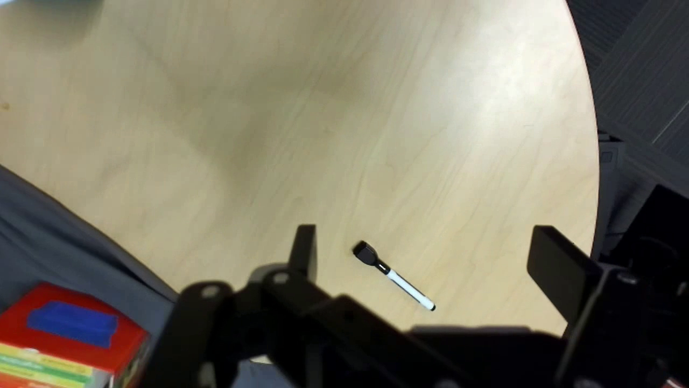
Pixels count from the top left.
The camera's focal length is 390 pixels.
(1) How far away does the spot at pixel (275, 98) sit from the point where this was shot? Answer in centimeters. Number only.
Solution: 38
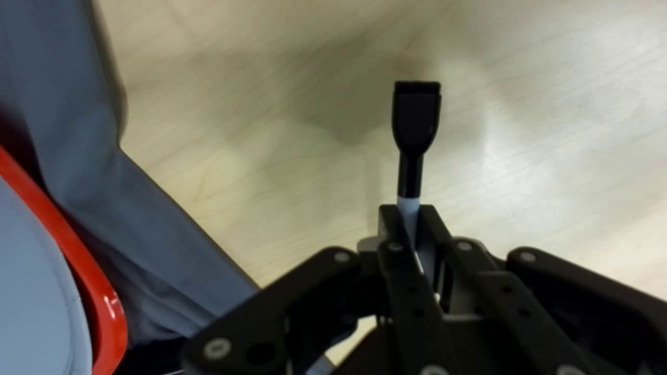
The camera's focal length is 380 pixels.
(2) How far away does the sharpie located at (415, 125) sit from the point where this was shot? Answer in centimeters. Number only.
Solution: 16
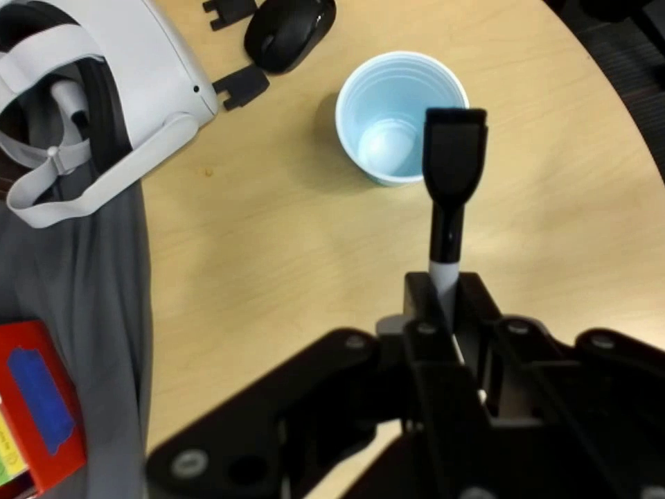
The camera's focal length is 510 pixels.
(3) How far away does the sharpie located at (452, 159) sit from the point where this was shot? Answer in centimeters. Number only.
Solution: 15
